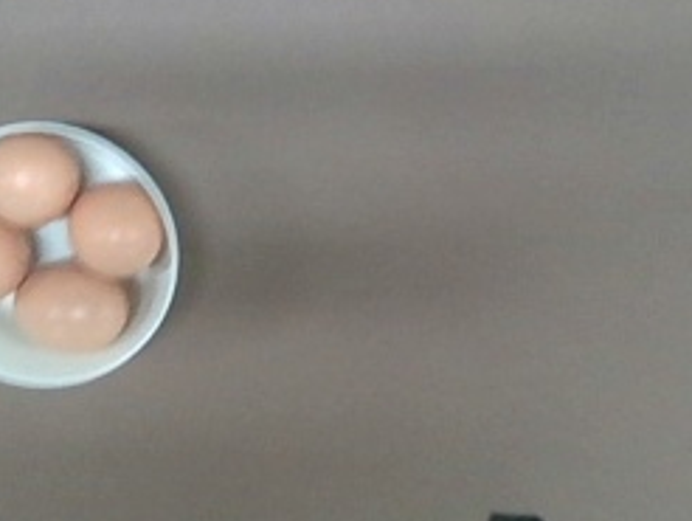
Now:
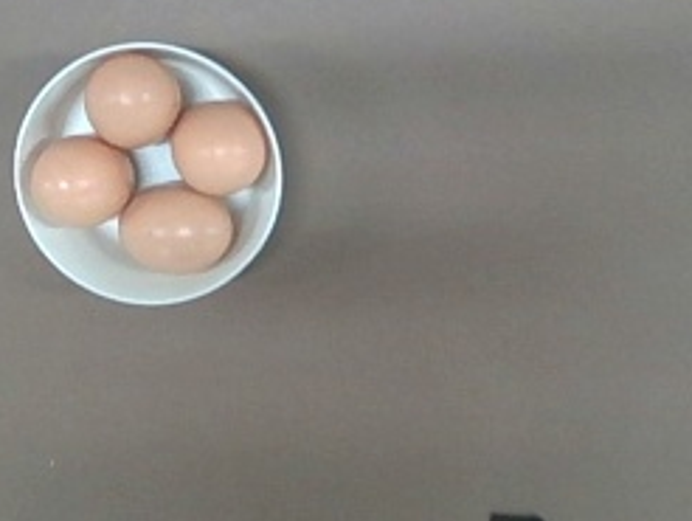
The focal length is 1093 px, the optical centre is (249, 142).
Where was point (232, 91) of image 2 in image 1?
[130, 172]
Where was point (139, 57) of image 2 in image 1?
[36, 139]
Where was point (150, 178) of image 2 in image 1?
[47, 255]
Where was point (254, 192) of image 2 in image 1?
[151, 272]
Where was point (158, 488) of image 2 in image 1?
out of view
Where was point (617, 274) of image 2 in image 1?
[509, 357]
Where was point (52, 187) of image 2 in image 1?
out of view
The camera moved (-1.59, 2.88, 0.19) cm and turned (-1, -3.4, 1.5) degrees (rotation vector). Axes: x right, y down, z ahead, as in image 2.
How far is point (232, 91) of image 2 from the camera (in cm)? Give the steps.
Same point in image 1: (130, 172)
Lens distortion: small
With the camera's turn undone = (130, 172) rotated by (1, 3.4, -1.5) degrees = (196, 155)
Parallax in y = 155 - 91 = 64 px
Pixels from centre = 155 - 142 = 13 px
Depth = (focal length * move down - pixels from centre * move ahead) / parallax = (1093 * 2.88 - 13 * 0.19) / 64 = (3147.84 - 2.47) / 64 = 3145.37 / 64 = 49.1 cm
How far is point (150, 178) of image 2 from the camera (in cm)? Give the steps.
Same point in image 1: (47, 255)
Lens distortion: small
With the camera's turn undone = (47, 255) rotated by (1, 3.4, -1.5) degrees = (116, 239)
Parallax in y = 239 - 178 = 61 px
Pixels from centre = 239 - 142 = 97 px
Depth = (focal length * move down - pixels from centre * move ahead) / parallax = (1093 * 2.88 - 97 * 0.19) / 61 = (3147.84 - 18.43) / 61 = 3129.41 / 61 = 51.3 cm
